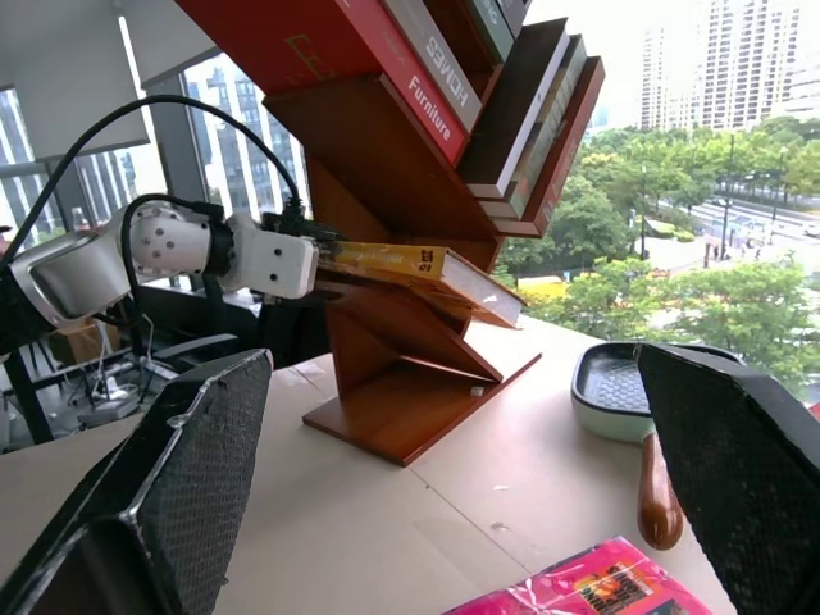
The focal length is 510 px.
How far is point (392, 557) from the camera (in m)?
0.366
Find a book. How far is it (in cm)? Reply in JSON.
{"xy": [491, 156], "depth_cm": 41.5}
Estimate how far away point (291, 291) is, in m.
0.371
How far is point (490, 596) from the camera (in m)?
0.263
